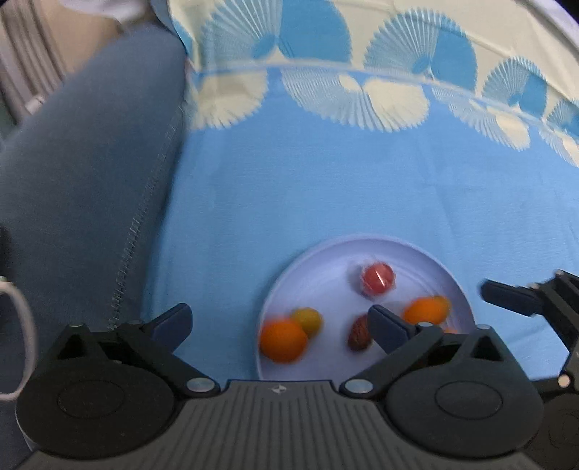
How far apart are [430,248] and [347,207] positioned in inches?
4.15

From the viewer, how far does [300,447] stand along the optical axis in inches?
1.61

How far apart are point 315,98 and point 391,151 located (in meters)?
0.160

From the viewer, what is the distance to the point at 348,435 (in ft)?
0.142

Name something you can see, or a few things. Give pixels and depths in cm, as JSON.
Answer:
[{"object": "small yellow fruit", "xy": [308, 320], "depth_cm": 20.7}, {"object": "pale round plate", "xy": [362, 242], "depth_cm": 24.0}, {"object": "blurred orange", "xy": [284, 340], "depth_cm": 18.8}, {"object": "fan-patterned cloth", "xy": [326, 181], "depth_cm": 31.4}]

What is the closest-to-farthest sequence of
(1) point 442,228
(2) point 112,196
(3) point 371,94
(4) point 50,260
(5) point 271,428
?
(5) point 271,428 → (4) point 50,260 → (2) point 112,196 → (1) point 442,228 → (3) point 371,94

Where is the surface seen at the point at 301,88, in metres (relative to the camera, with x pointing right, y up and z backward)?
(0.034, 0.264, -0.409)

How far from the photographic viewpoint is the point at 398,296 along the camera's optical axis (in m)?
0.228

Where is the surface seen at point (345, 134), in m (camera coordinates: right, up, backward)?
(0.091, 0.153, -0.358)

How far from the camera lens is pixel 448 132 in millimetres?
363

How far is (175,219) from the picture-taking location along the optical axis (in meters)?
0.275

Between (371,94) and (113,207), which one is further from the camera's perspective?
(371,94)

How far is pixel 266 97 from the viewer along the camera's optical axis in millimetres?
408

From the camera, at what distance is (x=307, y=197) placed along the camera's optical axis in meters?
0.302

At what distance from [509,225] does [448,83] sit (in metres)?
0.341

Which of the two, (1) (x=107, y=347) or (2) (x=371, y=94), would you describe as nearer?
(1) (x=107, y=347)

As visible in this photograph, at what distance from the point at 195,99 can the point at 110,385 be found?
1.475ft

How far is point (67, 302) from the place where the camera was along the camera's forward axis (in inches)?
5.38
